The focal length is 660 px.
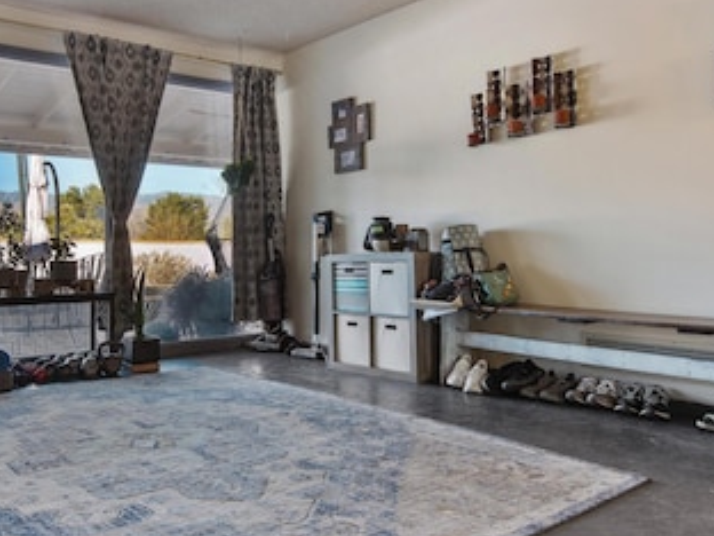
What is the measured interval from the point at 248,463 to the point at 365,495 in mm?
598

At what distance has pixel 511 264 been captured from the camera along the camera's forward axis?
481 cm

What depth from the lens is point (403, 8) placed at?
217 inches

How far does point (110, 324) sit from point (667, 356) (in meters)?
3.99

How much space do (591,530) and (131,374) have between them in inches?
144

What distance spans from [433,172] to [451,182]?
20cm

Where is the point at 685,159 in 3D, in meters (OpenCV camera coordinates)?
(1.85, -0.62, 3.98)

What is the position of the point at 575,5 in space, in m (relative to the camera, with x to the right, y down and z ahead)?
(1.39, -1.71, 4.43)

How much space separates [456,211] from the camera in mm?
5145

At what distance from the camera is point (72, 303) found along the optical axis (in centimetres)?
488

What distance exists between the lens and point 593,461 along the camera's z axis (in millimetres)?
2986

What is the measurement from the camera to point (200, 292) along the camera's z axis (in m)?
6.24

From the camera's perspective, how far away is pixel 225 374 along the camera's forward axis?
16.1 feet

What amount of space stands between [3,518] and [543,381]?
10.6 ft

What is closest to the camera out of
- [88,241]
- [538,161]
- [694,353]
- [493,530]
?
[493,530]

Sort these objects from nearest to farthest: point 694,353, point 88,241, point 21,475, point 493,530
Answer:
1. point 493,530
2. point 21,475
3. point 694,353
4. point 88,241

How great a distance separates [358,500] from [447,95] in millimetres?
3594

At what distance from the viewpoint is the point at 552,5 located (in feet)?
14.9

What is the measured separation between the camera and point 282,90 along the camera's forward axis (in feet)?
22.0

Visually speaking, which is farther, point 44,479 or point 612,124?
point 612,124

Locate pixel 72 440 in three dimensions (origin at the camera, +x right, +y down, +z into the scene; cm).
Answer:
(-140, 85, 311)

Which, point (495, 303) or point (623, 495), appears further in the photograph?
point (495, 303)

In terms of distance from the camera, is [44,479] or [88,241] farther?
[88,241]
